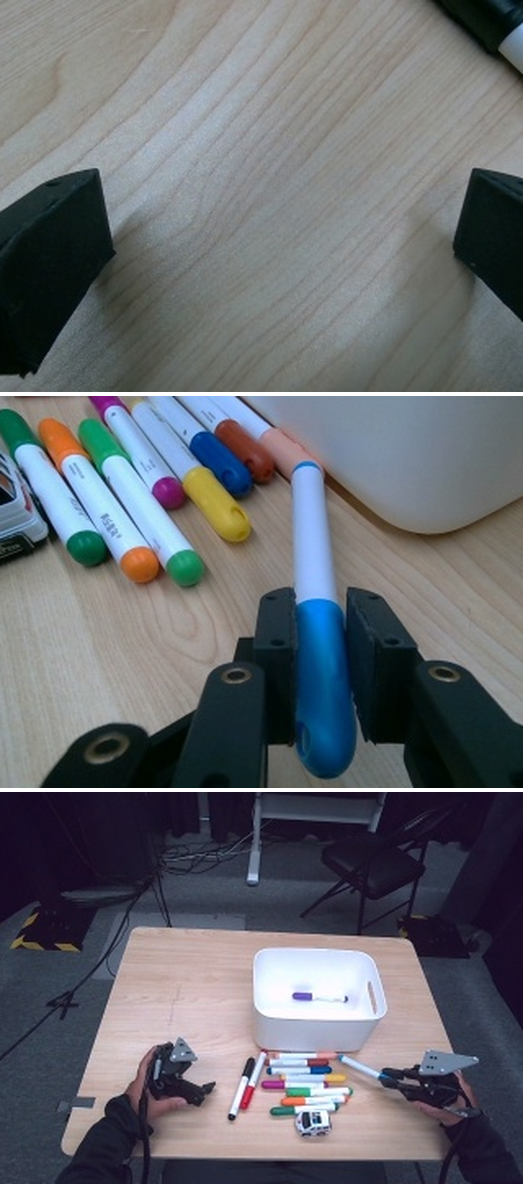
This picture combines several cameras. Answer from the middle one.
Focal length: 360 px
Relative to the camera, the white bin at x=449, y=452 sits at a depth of 12.6 centimeters.
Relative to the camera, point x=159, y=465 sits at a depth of 18.7 centimeters.
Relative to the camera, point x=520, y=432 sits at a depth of 12.3 centimeters.
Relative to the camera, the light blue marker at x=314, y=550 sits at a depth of 13.0 centimeters.
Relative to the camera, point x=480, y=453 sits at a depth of 12.5 centimeters.
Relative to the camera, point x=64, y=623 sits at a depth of 15.1 centimeters.
